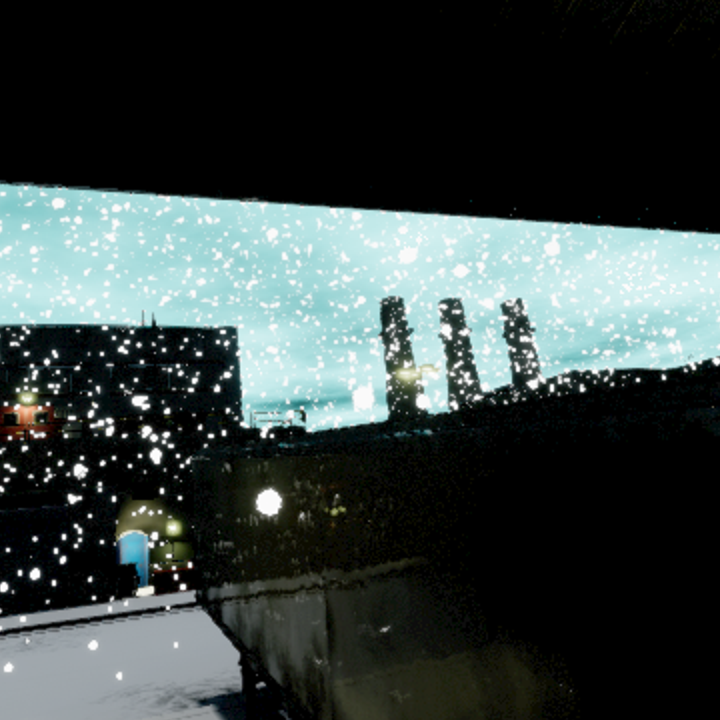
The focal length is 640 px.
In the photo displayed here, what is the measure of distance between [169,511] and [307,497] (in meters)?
33.8

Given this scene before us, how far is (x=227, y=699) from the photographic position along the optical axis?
1251 cm

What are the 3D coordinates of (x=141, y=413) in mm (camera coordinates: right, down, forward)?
(-13429, 3058, 38337)

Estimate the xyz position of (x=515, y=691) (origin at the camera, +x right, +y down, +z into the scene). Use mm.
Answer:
(771, 1677, 3540)

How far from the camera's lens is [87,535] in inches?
1127

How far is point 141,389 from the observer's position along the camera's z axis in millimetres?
38778

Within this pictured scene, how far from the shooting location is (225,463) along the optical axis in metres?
10.2

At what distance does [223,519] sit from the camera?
10.4m

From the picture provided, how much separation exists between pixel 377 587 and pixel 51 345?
3723cm

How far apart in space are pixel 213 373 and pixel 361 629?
3673 centimetres

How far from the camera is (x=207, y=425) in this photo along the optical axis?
39.7m

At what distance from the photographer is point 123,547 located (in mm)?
34719

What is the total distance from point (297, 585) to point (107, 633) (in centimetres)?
1803

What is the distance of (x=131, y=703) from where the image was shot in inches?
505

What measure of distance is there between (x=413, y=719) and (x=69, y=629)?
2277 centimetres

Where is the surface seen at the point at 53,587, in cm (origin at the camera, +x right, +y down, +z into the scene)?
(-1344, 969, 2794)

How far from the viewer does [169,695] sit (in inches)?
518

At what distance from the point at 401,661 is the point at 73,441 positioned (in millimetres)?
32944
